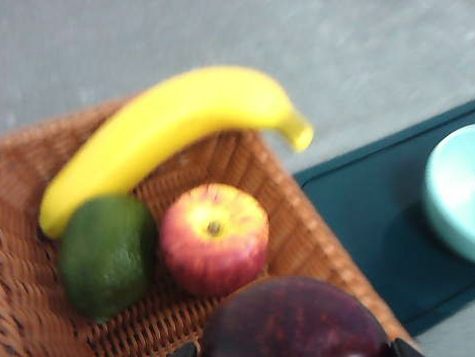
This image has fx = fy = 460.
Prompt: How wide do my fingers need to spread to hold the green fruit @ (107, 254) in centimeters?
Response: 5.6

